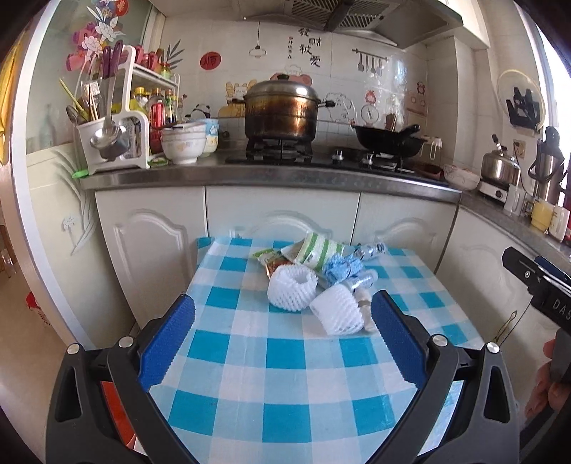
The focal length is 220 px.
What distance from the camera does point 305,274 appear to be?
0.37 m

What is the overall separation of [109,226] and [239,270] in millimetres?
488

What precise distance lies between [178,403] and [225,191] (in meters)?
0.47

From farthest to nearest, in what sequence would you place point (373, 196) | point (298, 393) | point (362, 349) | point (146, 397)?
point (373, 196) → point (362, 349) → point (298, 393) → point (146, 397)

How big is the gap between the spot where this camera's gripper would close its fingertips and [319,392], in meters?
0.20

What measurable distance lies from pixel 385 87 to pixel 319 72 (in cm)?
36.1

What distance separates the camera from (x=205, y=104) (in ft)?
2.83

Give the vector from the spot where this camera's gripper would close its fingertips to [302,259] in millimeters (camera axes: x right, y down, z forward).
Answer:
(38, 15, 276)

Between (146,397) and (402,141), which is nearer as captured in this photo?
(146,397)

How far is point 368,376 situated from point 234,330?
218 mm

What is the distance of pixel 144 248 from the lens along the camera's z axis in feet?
1.93

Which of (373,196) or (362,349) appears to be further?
(373,196)

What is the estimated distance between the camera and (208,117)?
2.935 ft

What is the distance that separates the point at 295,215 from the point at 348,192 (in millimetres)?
155

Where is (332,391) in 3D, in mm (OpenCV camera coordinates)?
(67, 209, 229)

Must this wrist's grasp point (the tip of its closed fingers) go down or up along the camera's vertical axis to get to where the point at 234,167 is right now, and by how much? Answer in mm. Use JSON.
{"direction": "up", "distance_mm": 188}

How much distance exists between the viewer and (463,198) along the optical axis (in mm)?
539

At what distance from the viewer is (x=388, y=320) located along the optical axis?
0.301ft

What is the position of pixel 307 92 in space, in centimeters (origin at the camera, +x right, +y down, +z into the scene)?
(7.9, -44.3, 58.8)

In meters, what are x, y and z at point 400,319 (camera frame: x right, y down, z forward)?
(0.053, 0.039, 0.082)

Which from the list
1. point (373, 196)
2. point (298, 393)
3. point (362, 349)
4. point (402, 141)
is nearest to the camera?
point (298, 393)

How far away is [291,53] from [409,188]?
824 millimetres

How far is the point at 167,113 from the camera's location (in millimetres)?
626

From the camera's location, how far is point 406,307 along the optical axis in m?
0.38

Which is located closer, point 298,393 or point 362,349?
point 298,393

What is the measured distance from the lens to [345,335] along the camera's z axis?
1.052 ft

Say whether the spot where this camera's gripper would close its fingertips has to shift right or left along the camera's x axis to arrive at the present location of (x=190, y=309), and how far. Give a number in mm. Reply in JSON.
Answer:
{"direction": "left", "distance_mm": 51}
